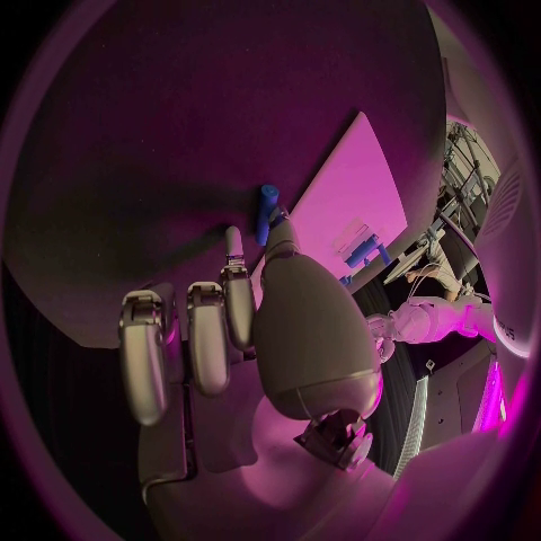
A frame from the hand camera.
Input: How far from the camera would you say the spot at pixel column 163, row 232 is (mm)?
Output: approx. 110 mm
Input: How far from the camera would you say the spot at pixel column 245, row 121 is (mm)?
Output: approx. 75 mm
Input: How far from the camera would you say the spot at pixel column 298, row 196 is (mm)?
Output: approx. 135 mm
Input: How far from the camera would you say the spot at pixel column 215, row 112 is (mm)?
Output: approx. 66 mm
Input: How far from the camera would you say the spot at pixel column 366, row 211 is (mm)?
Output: approx. 183 mm
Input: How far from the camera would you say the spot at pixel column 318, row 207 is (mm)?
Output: approx. 149 mm
